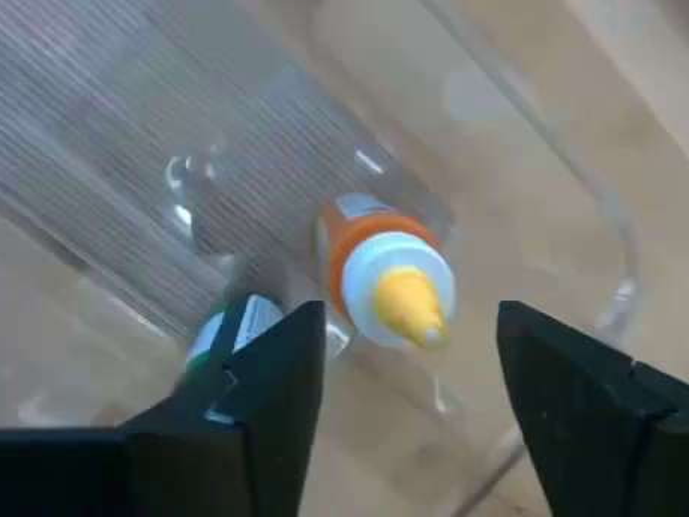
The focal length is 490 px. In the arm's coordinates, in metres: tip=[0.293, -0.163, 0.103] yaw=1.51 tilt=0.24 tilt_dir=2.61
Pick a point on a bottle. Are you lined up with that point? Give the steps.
Bottle: at (386, 271)
Going straight down, the gripper lands at: (404, 301)
Gap right in the picture ≈ -0.004 m
Gap up in the picture ≈ 0.007 m
Picture right, in the arm's axes = (cos(yaw), sin(yaw)) = (cos(1.51), sin(1.51)) = (0.061, 0.998)
Picture up, in the arm's axes = (-sin(yaw), cos(yaw)) = (-0.998, 0.061)
Move = gap right × picture right + gap up × picture up = -0.004 × (0.061, 0.998) + 0.007 × (-0.998, 0.061) = (-0.007, -0.004) m
New position = tip + move = (0.293, -0.163) + (-0.007, -0.004) = (0.286, -0.167) m
Length of the move = √((-0.007)² + (-0.004)²) = 0.008 m
Lined up (within 0.02 m)? 0.008 < 0.02, so yes
